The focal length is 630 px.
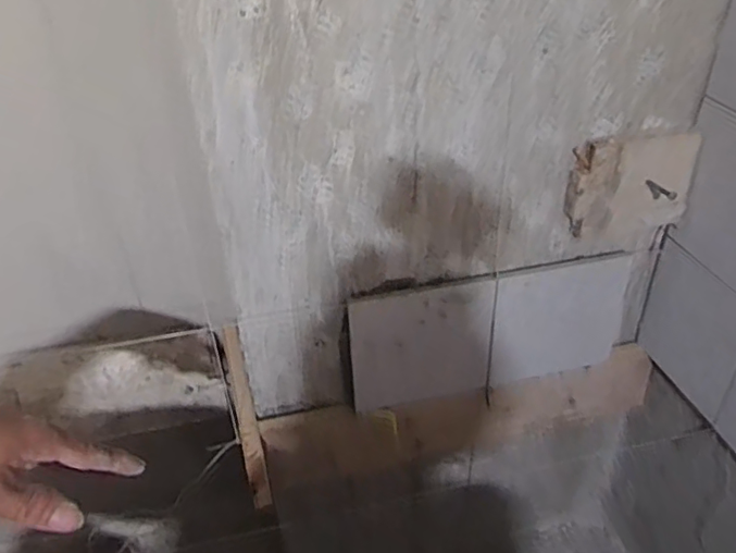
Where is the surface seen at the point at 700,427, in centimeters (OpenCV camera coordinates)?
(35.9, 16.3, 68.1)

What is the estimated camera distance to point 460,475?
0.830 meters

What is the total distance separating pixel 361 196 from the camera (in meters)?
0.561

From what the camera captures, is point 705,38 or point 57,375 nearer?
point 705,38

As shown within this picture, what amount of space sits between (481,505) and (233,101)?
657 mm

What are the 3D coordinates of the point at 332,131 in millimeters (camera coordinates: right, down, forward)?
(-30, -120, 521)

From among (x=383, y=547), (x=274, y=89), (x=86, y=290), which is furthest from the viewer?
(x=383, y=547)

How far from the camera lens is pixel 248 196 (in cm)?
54.0

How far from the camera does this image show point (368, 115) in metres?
0.519

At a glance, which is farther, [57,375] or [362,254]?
[57,375]

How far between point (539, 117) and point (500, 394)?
0.317 m

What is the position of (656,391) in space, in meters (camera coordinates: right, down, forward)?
(0.344, 0.137, 0.752)

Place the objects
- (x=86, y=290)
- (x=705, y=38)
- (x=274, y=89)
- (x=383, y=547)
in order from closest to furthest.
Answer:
1. (x=274, y=89)
2. (x=705, y=38)
3. (x=86, y=290)
4. (x=383, y=547)

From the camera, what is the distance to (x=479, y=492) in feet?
2.842

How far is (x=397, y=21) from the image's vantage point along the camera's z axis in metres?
0.483

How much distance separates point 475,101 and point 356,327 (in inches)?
9.37

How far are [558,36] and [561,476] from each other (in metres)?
0.609

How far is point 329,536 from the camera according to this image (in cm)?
88.7

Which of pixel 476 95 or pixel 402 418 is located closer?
pixel 476 95

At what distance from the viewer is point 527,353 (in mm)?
688

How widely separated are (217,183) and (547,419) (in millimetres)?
504

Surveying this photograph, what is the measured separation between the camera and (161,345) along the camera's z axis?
2.628 ft

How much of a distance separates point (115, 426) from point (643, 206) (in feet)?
2.335
